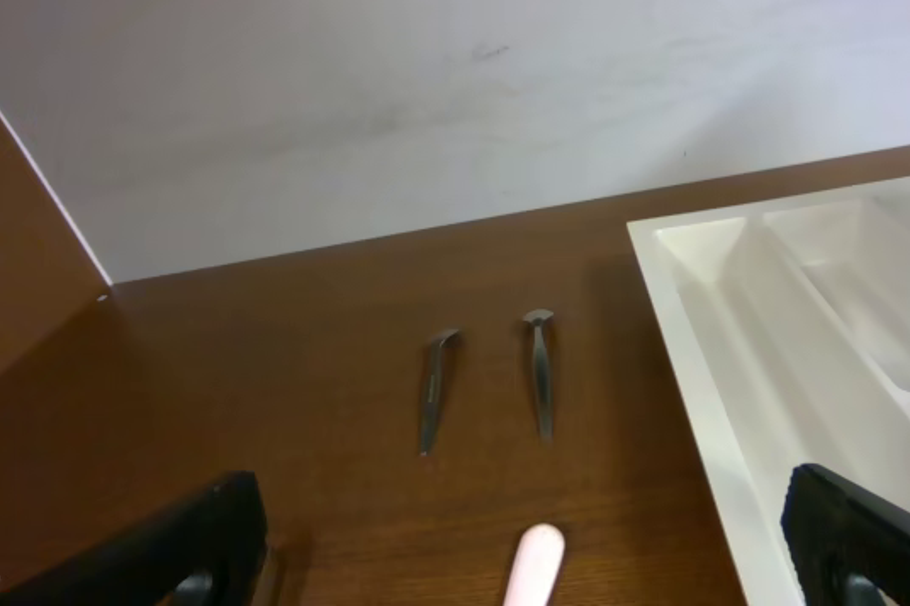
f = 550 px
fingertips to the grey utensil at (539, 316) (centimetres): 34
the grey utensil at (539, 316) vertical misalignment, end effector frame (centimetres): 13 down
